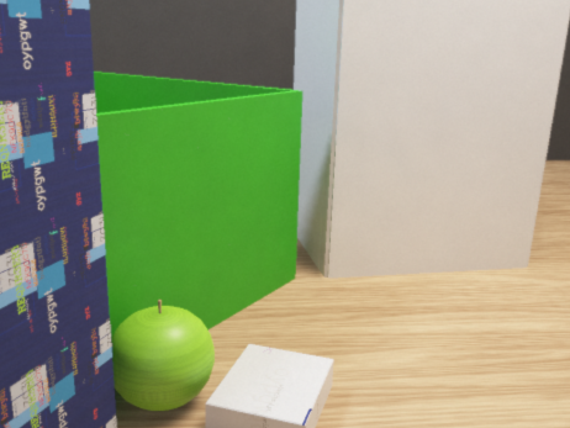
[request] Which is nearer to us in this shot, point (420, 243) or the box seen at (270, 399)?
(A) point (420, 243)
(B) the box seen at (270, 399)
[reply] B
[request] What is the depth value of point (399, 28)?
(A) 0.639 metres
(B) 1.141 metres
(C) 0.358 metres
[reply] A
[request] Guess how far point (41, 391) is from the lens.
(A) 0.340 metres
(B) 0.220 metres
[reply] A
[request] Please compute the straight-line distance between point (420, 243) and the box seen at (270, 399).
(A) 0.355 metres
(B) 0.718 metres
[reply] A
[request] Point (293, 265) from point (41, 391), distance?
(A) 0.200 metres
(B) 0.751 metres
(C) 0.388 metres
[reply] C
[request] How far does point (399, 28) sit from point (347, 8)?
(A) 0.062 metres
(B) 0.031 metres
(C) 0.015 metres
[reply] A
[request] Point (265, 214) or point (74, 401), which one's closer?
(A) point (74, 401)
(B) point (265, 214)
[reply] A
